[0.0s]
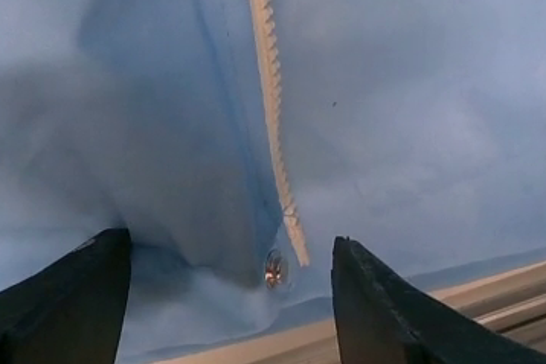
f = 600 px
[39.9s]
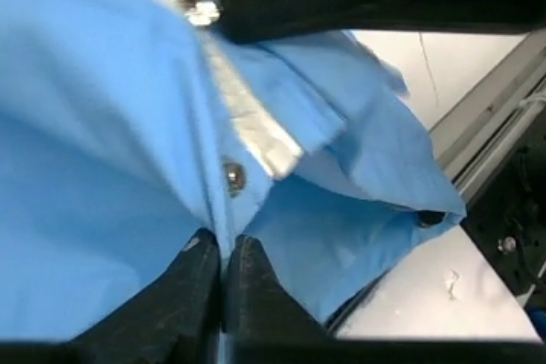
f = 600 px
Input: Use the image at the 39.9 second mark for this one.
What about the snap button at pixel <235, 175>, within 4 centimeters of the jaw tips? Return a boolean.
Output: true
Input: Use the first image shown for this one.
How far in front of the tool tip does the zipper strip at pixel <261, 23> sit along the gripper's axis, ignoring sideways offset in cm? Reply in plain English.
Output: Estimated 3 centimeters.
